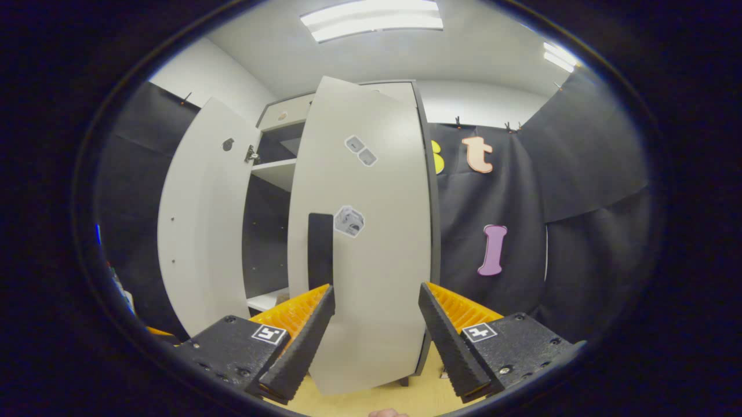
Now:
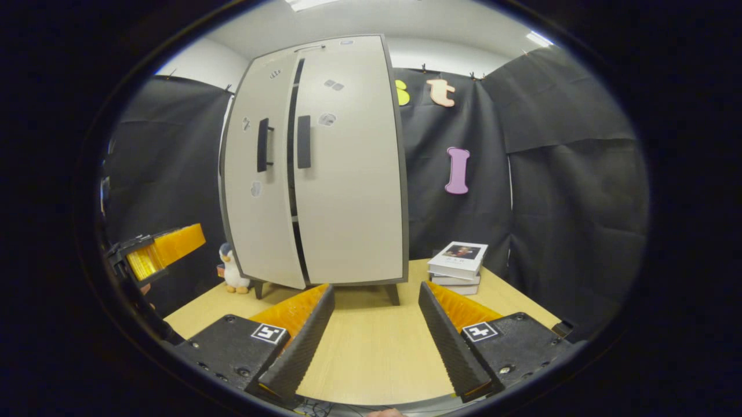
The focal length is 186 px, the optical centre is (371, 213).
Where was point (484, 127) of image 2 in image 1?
[522, 194]
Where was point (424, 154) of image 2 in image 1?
[459, 234]
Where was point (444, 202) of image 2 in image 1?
[475, 285]
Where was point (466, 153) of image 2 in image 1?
[503, 229]
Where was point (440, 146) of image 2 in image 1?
[477, 224]
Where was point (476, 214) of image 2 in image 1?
[506, 291]
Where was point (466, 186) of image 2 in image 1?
[500, 266]
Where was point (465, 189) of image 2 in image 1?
[498, 269]
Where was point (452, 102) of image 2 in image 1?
[490, 166]
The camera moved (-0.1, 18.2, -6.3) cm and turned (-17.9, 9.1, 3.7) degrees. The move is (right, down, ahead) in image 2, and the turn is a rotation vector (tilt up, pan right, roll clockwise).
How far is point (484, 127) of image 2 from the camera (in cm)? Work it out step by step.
Same point in image 1: (522, 194)
Lens distortion: too large to triangulate
Depth by eye ≈ 86.2 cm
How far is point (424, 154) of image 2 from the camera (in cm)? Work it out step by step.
Same point in image 1: (459, 234)
Lens distortion: too large to triangulate
Depth by eye ≈ 93.4 cm
